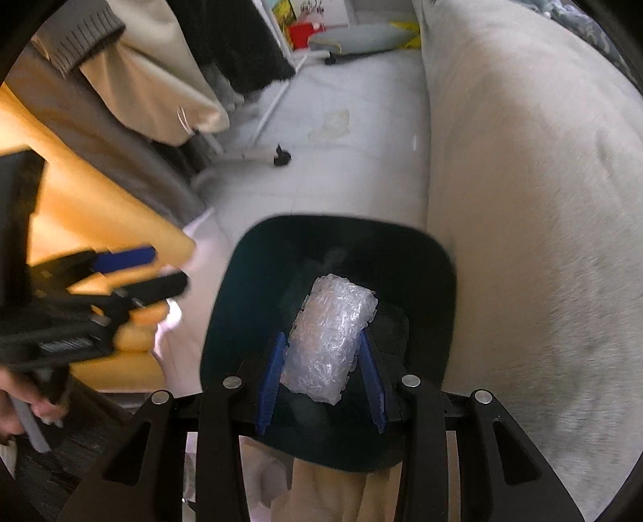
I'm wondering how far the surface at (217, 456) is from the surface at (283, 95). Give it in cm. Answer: About 104.1 centimeters apart.
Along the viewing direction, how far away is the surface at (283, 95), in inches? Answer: Approximately 31.7 inches.
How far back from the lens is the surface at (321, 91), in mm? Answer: I'd estimate 762 millimeters.
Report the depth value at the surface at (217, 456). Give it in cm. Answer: Roughly 3.9 centimeters.
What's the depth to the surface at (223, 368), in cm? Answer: It's roughly 24.0 centimeters from the lens.
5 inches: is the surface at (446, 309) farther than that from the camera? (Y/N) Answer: Y
